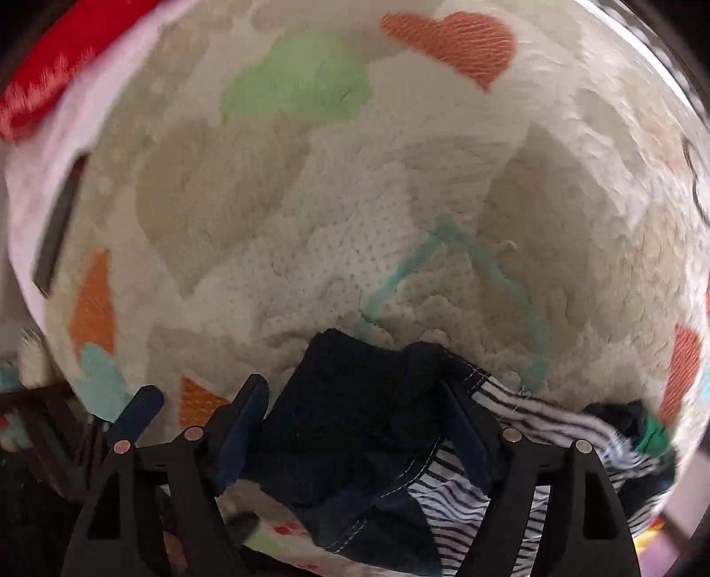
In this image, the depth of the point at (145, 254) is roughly 12.7 cm.
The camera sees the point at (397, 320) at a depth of 11.1 cm.
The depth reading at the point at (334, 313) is 11.4 cm.
